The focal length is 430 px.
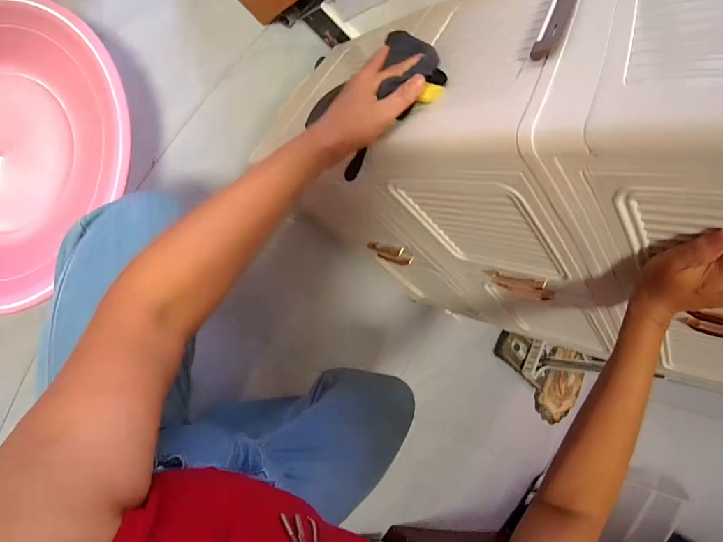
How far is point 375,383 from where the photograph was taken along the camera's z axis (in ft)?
2.23

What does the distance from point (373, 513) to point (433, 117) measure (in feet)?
4.28

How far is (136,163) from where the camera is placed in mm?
658

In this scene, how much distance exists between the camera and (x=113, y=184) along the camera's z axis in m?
0.52

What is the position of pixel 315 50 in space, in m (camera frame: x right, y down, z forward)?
(-0.091, -0.451, 0.797)

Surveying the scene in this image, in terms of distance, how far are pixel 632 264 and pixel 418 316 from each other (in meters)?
0.78

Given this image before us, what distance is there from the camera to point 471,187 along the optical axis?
1.290 ft

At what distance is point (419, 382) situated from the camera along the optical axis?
125.0cm

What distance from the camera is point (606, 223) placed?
319 millimetres

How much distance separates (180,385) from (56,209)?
1.287ft

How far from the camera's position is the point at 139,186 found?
2.210ft

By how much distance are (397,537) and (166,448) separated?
3.532ft

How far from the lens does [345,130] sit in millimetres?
390

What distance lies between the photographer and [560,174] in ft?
0.96

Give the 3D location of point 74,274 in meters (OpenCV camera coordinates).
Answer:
(-0.304, 0.014, 0.385)

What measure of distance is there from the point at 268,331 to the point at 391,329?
1.057ft

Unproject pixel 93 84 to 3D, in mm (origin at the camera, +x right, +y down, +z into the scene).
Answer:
(-382, -254, 480)

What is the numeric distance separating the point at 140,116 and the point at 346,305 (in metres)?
0.58
